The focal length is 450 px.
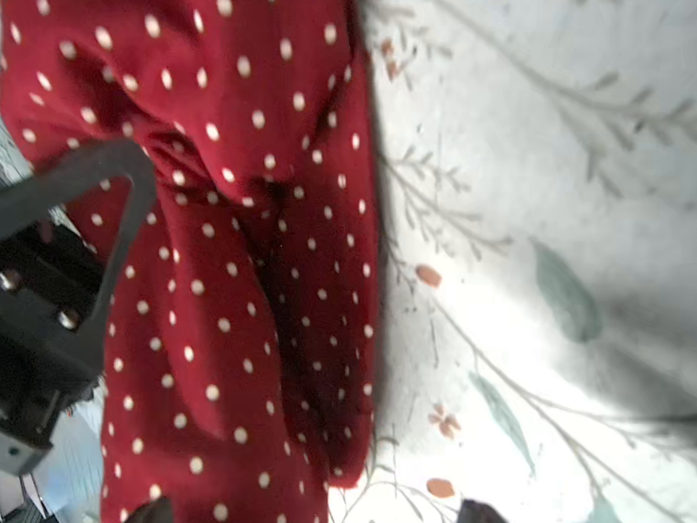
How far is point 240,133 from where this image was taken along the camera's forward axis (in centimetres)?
12.0

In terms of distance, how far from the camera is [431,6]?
112 mm

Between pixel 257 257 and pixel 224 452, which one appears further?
pixel 257 257

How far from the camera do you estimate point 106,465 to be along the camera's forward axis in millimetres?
131

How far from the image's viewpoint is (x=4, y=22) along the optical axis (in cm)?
12.5

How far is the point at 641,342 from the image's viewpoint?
0.10 meters

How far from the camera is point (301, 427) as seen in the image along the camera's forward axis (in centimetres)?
14.7

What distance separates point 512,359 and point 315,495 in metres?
0.07

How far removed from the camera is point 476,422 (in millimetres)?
137

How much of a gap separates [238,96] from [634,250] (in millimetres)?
98

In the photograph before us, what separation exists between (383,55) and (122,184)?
0.315 ft

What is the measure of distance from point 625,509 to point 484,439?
1.43 inches

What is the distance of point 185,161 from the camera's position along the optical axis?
13.7cm

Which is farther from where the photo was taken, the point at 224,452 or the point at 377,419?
the point at 377,419

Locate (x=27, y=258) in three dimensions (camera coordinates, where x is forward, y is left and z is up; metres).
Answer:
(0.153, 0.114, 0.001)

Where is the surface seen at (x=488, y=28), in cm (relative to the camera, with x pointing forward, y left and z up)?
(10.6, -3.1, 4.9)

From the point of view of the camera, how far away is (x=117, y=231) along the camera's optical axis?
0.509 feet

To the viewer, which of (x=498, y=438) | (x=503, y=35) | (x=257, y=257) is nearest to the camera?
(x=503, y=35)

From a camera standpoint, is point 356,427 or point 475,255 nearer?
point 475,255

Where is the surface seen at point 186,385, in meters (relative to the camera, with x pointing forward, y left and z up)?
(0.127, 0.047, -0.034)

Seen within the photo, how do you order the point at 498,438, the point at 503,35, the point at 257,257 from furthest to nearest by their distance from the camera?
the point at 257,257 > the point at 498,438 > the point at 503,35

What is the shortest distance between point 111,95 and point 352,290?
0.298 feet

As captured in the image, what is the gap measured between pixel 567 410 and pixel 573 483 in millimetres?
21
